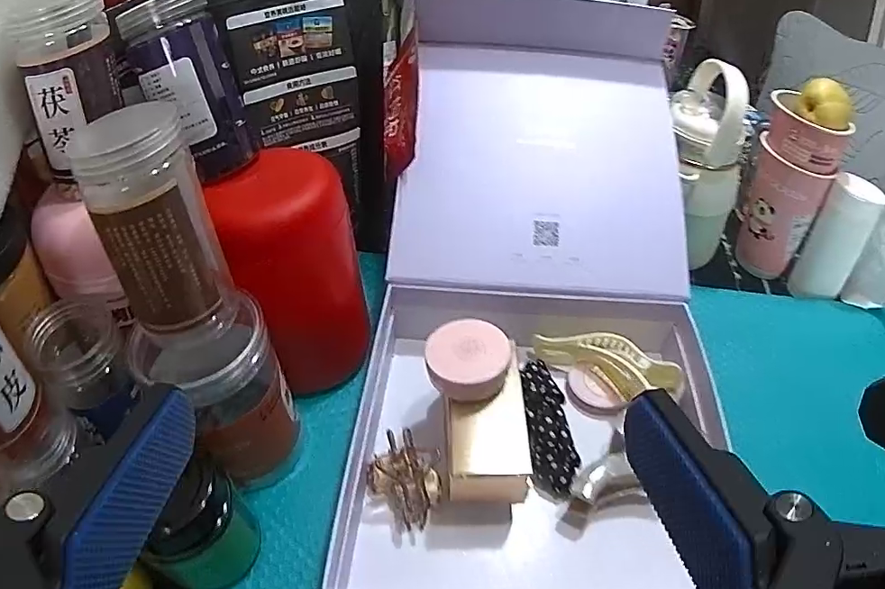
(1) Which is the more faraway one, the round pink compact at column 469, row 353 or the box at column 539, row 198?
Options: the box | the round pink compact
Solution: the box
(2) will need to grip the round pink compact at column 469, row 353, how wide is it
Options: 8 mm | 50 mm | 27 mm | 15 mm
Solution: 50 mm
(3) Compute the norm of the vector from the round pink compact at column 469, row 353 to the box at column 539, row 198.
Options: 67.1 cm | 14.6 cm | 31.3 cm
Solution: 14.6 cm
